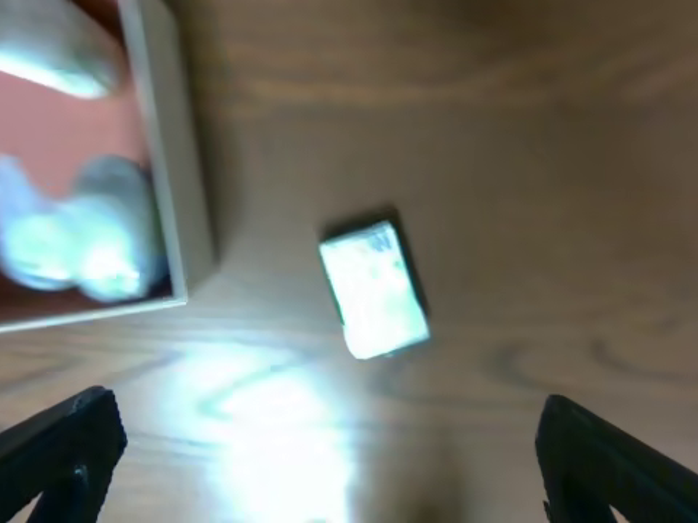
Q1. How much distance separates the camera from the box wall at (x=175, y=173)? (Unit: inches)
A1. About 10.9 in from the camera.

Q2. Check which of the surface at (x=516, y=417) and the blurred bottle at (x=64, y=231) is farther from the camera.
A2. The more distant is the surface at (x=516, y=417).

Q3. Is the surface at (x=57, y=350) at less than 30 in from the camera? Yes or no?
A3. yes

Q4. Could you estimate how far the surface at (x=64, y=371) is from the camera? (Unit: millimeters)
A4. 360 mm from the camera.

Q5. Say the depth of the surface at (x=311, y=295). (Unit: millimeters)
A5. It's about 362 mm away.

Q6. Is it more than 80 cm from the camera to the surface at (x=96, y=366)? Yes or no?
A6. no

